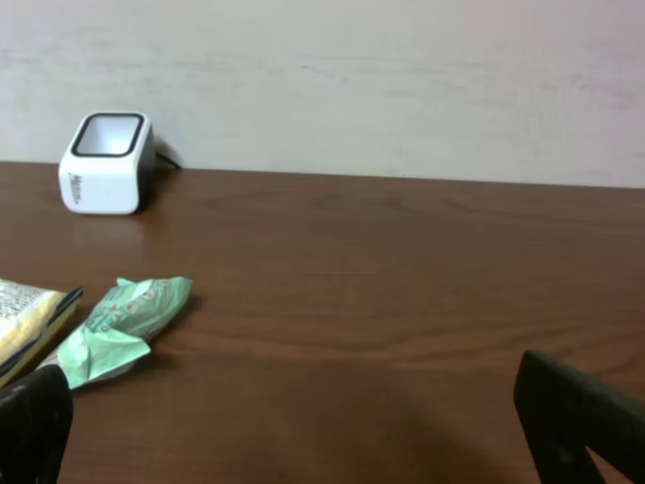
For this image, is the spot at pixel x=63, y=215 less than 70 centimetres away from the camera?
Yes.
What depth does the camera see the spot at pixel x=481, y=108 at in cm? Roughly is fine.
55
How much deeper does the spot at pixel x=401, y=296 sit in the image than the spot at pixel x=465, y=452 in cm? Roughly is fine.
12
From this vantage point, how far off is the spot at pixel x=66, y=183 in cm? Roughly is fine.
45
